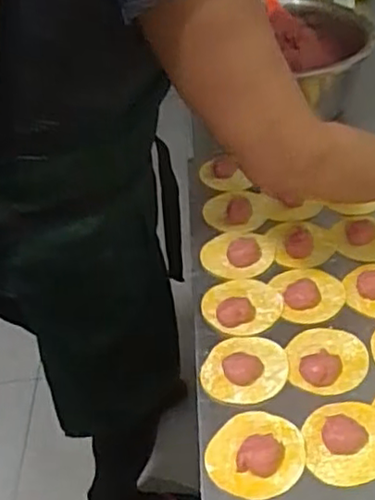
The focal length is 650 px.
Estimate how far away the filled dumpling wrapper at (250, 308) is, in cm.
71.3
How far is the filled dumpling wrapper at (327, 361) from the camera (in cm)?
65.4
